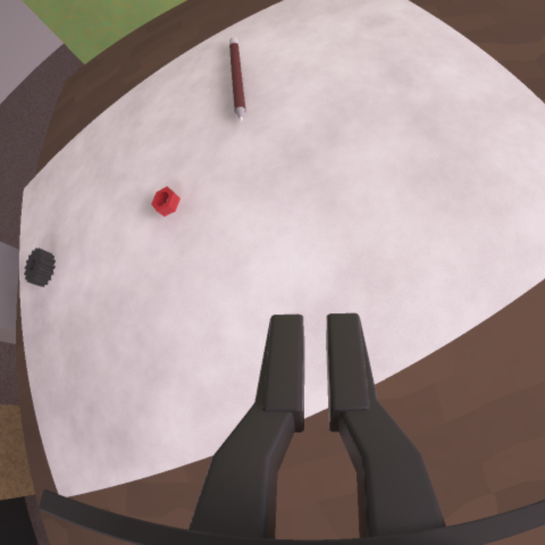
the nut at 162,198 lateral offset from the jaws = 11.7 cm left
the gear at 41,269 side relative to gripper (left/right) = Left
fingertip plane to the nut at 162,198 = 15.6 cm
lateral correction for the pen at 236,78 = 6.5 cm left
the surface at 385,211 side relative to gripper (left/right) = Right
